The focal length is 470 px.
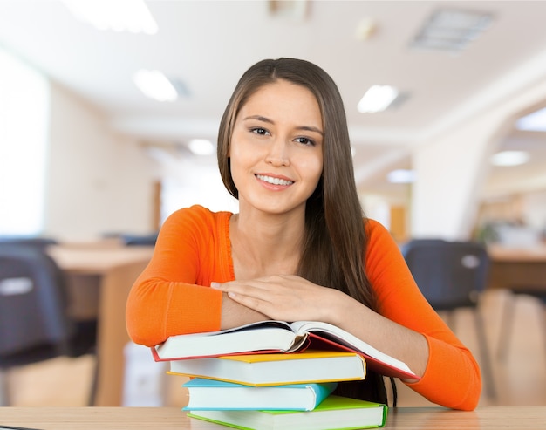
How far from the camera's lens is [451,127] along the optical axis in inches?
247

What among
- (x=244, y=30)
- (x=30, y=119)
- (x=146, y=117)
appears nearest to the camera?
(x=244, y=30)

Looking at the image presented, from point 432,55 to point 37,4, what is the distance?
295 centimetres

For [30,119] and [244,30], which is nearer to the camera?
[244,30]

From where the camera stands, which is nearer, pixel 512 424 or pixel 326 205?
pixel 512 424

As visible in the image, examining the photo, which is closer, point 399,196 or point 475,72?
point 475,72

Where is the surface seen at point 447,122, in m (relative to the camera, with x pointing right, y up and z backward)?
(2.26, 1.20, -6.09)

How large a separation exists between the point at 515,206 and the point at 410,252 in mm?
15401

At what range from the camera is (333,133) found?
1.99 feet

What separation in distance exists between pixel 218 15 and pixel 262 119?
2.17m

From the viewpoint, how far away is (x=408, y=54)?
360cm

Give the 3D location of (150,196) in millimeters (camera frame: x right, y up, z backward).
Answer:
(-2022, 302, -7762)

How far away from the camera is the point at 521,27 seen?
247 centimetres

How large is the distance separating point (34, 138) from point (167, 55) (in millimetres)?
1508

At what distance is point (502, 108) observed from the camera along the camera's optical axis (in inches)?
205

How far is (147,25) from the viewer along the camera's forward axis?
3.09 meters

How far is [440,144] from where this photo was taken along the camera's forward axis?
6828mm

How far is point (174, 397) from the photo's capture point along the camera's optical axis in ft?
6.98

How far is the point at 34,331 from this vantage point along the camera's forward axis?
155 cm

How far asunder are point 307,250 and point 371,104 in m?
0.31

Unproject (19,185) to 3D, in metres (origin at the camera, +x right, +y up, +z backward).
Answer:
(-2.28, 0.27, -4.23)

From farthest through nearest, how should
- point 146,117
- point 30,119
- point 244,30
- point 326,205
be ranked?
point 146,117
point 30,119
point 244,30
point 326,205

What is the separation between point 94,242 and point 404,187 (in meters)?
9.58
